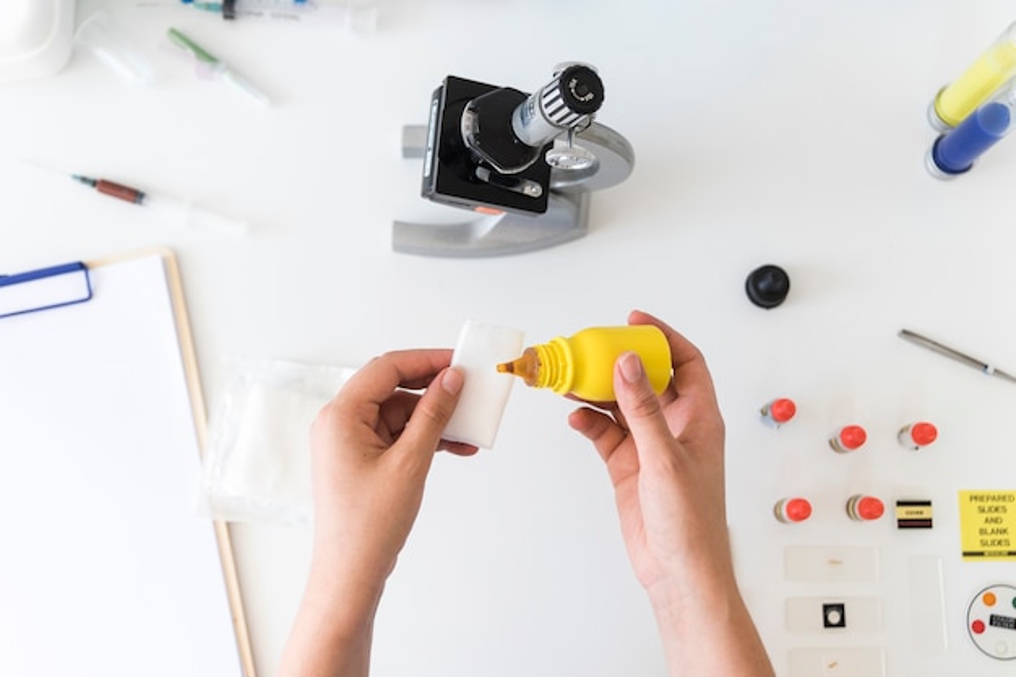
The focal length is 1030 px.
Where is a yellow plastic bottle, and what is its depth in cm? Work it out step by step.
Pixel: (593, 361)
Endpoints: (499, 370), (669, 351)
Apparent size = sqrt((669 - 499)^2 + (370 - 351)^2) = 171 px
Physical size: about 11.1 cm
Depth = focal length * physical size / apparent size = 1030 * 11.1 / 171 = 66.9 cm
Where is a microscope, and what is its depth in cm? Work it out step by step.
Pixel: (512, 164)
Endpoints: (395, 223), (599, 124)
Apparent size = sqrt((599 - 395)^2 + (223 - 124)^2) = 227 px
Physical size: about 15.7 cm
Depth = focal length * physical size / apparent size = 1030 * 15.7 / 227 = 71.2 cm
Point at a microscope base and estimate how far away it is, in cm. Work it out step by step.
Pixel: (497, 231)
Endpoints: (391, 247), (588, 218)
Apparent size = sqrt((588 - 391)^2 + (247 - 218)^2) = 199 px
Physical size: about 16.5 cm
Depth = focal length * physical size / apparent size = 1030 * 16.5 / 199 = 85.4 cm
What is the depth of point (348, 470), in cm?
69.3
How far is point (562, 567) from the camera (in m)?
0.862
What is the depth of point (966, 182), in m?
0.929
